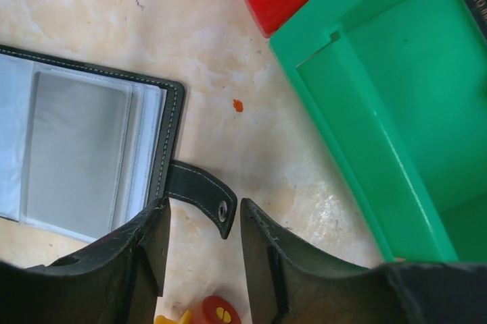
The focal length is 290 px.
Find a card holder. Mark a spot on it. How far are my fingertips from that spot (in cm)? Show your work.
Where the fingertips would meet: at (203, 204), depth ≈ 14.9 cm
Card holder: at (50, 128), depth ≈ 16.3 cm
Forward = object depth - fingertip depth = 16.3 - 14.9 = 1.4 cm
Right of the fingertips ≈ -8.6 cm
Down from the fingertips ≈ -4.0 cm
Distance = sqrt(forward^2 + right^2 + down^2) = sqrt(1.4^2 + (-8.6)^2 + (-4.0)^2) = 9.6 cm
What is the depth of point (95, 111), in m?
0.16
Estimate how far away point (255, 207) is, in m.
0.12
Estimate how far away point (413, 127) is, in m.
0.14
